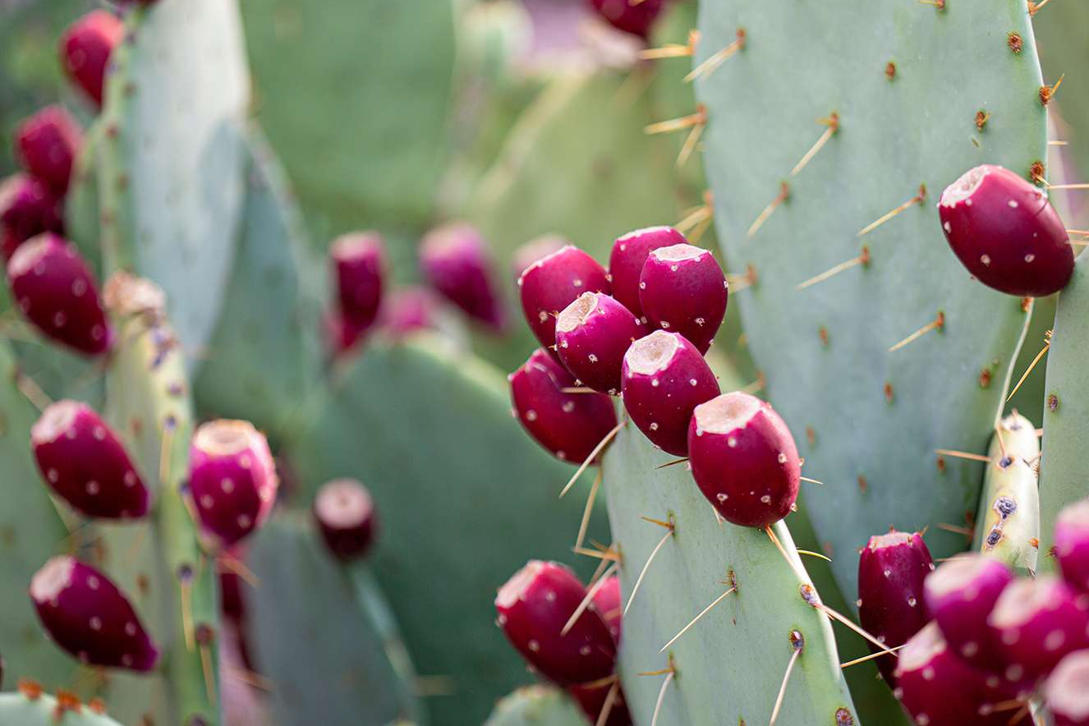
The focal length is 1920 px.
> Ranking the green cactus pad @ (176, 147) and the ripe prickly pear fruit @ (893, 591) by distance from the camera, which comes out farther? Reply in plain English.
Of the green cactus pad @ (176, 147) and the ripe prickly pear fruit @ (893, 591), the one with the larger depth is the green cactus pad.
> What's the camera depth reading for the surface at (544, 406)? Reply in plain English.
The surface at (544, 406) is at a depth of 73.7 centimetres.
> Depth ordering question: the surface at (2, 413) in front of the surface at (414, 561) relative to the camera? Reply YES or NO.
YES
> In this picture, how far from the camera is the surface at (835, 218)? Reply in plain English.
Looking through the camera, the surface at (835, 218) is about 80.6 centimetres away.
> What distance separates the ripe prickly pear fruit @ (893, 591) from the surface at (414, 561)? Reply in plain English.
The direct distance between the ripe prickly pear fruit @ (893, 591) and the surface at (414, 561) works out to 41.7 centimetres.
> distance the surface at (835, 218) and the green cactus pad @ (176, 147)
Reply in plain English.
The 3D distance between the surface at (835, 218) and the green cactus pad @ (176, 147) comes to 37.5 centimetres.
